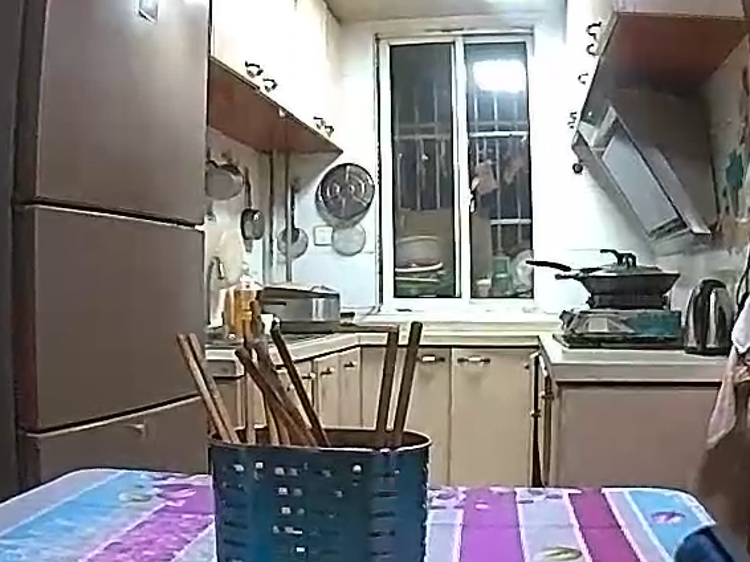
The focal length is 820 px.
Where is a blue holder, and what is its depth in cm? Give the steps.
Pixel: (316, 529)
Endpoints: (216, 535), (424, 535)
Size in pixels = 424 - 216 = 208 px
Actual size ≈ 14.2 cm
Depth = focal length * actual size / size in pixels = 820 * 14.2 / 208 = 56.0 cm
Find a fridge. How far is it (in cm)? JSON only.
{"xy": [28, 32], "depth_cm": 116.1}
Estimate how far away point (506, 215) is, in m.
3.945
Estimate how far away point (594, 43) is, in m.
2.246
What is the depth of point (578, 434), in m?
1.885
